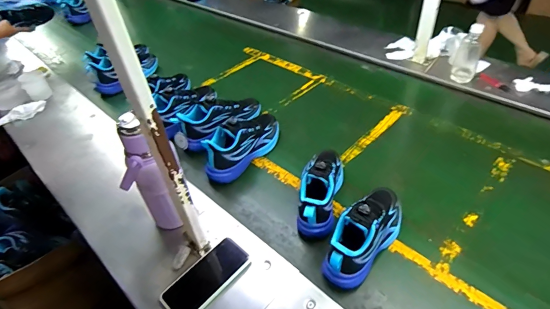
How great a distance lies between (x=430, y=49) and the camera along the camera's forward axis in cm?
113.8

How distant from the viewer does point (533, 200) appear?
700 millimetres

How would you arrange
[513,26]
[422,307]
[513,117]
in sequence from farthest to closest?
[513,26], [513,117], [422,307]

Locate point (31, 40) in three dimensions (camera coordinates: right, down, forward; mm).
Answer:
(-1152, -539, 1604)

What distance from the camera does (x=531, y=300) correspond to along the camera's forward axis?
56.1 cm

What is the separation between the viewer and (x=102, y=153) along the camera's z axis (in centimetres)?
89.7

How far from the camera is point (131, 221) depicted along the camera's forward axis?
0.741 meters

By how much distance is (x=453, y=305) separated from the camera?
1.866 ft

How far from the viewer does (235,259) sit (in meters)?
0.620

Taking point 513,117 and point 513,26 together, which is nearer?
point 513,117

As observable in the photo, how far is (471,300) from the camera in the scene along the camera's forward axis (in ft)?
1.873

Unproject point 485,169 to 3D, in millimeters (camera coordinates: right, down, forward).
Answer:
(496, 36, 776)

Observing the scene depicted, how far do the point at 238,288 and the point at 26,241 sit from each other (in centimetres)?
74.8

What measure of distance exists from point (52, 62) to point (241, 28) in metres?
0.841

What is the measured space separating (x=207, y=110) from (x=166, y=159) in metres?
0.398

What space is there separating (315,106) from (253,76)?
0.282 meters

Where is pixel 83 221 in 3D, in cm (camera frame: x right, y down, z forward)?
(-42.9, 14.9, 77.0)

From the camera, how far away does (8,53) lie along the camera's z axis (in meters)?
1.500

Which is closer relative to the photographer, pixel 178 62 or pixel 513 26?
pixel 178 62

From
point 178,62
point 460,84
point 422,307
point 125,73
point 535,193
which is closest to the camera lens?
point 125,73

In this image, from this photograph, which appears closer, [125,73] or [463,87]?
[125,73]

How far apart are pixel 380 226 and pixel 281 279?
0.667 ft

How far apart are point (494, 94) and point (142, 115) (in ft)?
3.228
